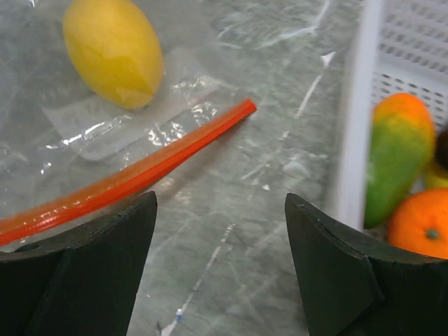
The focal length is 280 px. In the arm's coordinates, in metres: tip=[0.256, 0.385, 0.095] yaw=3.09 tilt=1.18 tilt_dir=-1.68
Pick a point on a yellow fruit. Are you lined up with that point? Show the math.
Yellow fruit: pixel (113, 45)
Where the gripper would land if lowered vertically: (211, 218)
Gap right in the image ~ -0.074 m
Gap up in the image ~ 0.106 m
Image right, in the arm's axes = (cos(yaw), sin(yaw)) = (cos(3.09), sin(3.09)) = (-0.999, 0.052)
Image up, in the arm's axes = (-sin(yaw), cos(yaw)) = (-0.052, -0.999)
Move = gap right * image right + gap up * image up = -0.074 * (-0.999, 0.052) + 0.106 * (-0.052, -0.999) = (0.068, -0.110) m
Target = tip + move = (0.256, 0.385) + (0.068, -0.110) = (0.324, 0.275) m
Distance to move = sqrt(0.068**2 + (-0.110)**2) = 0.129 m
Lined up (within 0.02 m)? 0.129 >= 0.02, so no
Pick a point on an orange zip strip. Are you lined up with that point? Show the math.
Orange zip strip: pixel (185, 147)
Where the gripper would land if lowered vertically: (211, 218)
Gap right in the image ~ -0.024 m
Gap up in the image ~ 0.053 m
Image right, in the arm's axes = (cos(yaw), sin(yaw)) = (cos(3.09), sin(3.09)) = (-0.999, 0.052)
Image up, in the arm's axes = (-sin(yaw), cos(yaw)) = (-0.052, -0.999)
Move = gap right * image right + gap up * image up = -0.024 * (-0.999, 0.052) + 0.053 * (-0.052, -0.999) = (0.021, -0.054) m
Target = tip + move = (0.256, 0.385) + (0.021, -0.054) = (0.277, 0.331) m
Distance to move = sqrt(0.021**2 + (-0.054)**2) = 0.058 m
Lined up (within 0.02 m)? 0.058 >= 0.02, so no
